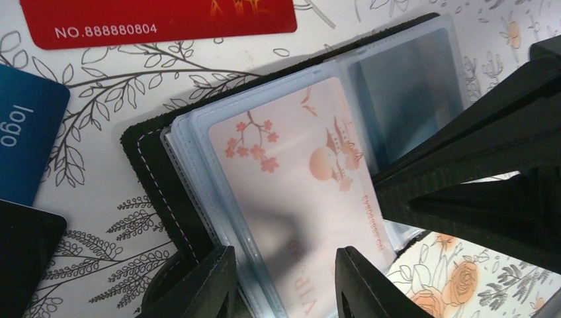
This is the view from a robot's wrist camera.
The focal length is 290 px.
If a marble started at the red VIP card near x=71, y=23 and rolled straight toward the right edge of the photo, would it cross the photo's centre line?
yes

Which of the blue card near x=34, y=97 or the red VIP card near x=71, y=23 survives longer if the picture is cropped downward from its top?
the blue card

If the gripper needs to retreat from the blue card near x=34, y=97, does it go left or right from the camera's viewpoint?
right

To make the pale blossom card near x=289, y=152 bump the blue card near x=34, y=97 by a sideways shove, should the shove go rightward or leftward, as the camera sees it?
leftward

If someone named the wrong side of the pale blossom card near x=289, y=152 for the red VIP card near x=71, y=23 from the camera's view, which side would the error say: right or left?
right

